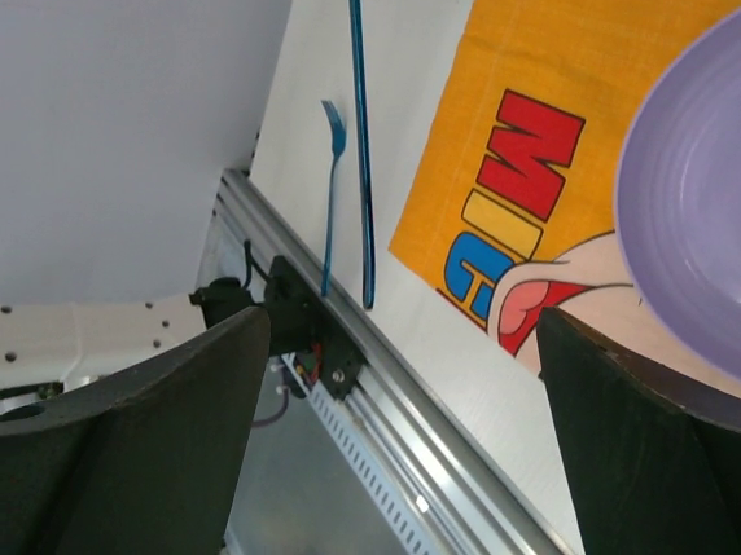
If someone wants the gripper to back off from the fork at pixel x=338, y=131, which way, right or left, should they move it in the camera's view?

right

Which direction, left or right, would you tug the round lilac plastic plate at pixel x=723, y=176 to get it nearer the middle of the image?

left

